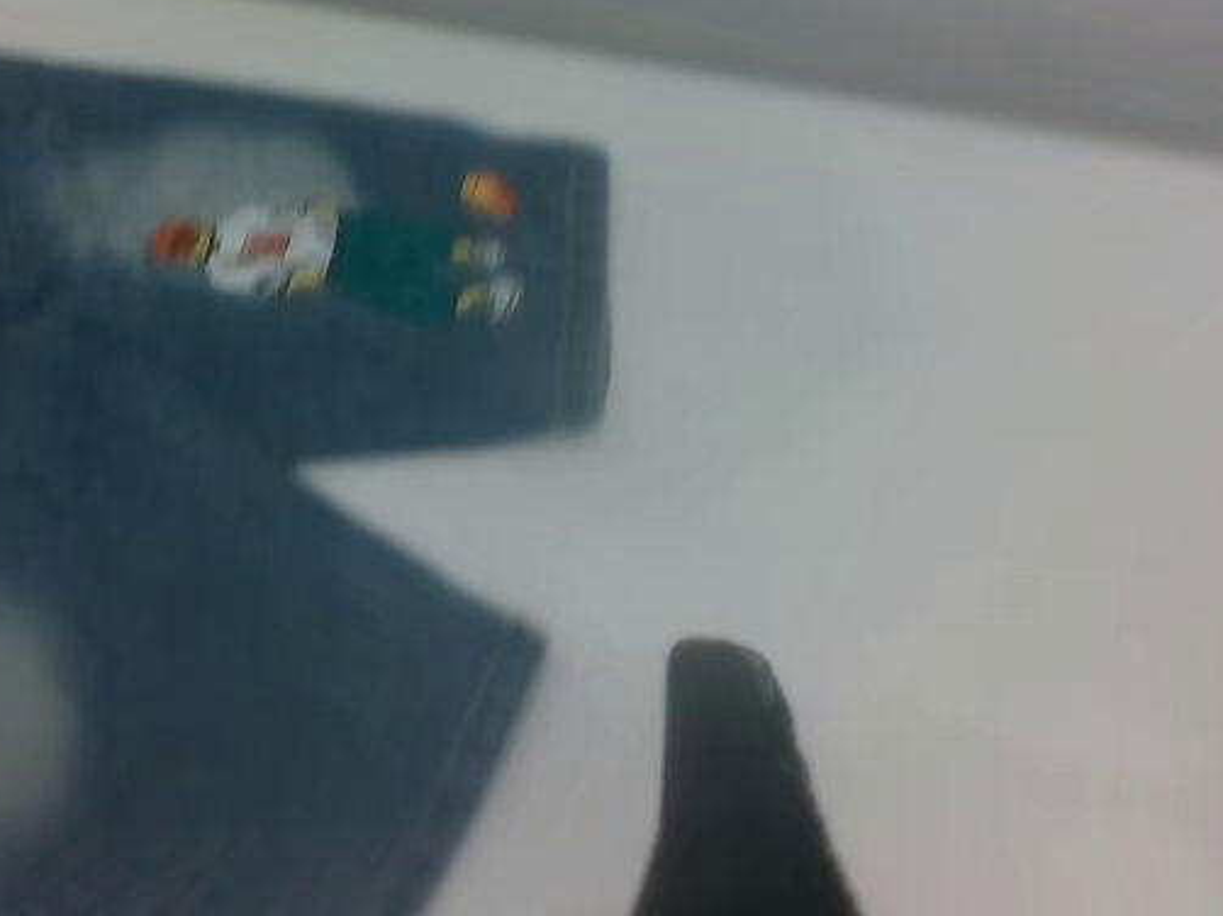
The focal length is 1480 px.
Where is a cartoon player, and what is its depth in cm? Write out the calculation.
Location: (422, 271)
Edges: (158, 230), (522, 286)
Size in pixels = sqrt((522 - 158)^2 + (286 - 230)^2) = 368 px
Real size: about 16.3 cm
Distance = focal length * real size / size in pixels = 1480 * 16.3 / 368 = 65.6 cm
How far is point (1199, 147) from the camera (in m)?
0.801
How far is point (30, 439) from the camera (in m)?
0.569
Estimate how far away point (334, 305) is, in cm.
63.3
